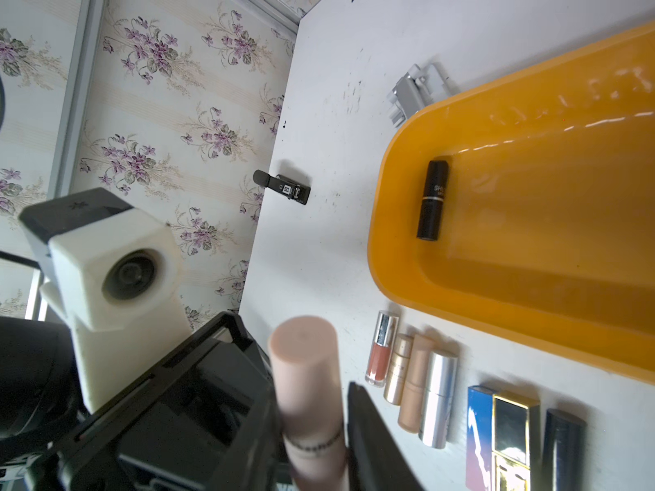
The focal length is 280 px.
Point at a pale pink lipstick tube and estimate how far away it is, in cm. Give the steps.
Location: (325, 454)
Edge pixels: (278, 406), (341, 401)
Size in pixels = √((341 - 278)² + (406 - 401)²) = 63 px
Real size ≈ 1.8 cm
Distance = focal length × real size / size in pixels = 280 × 1.8 / 63 = 8.0 cm
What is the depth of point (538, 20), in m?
0.24
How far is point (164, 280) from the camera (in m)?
0.11
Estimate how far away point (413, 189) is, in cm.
29.3
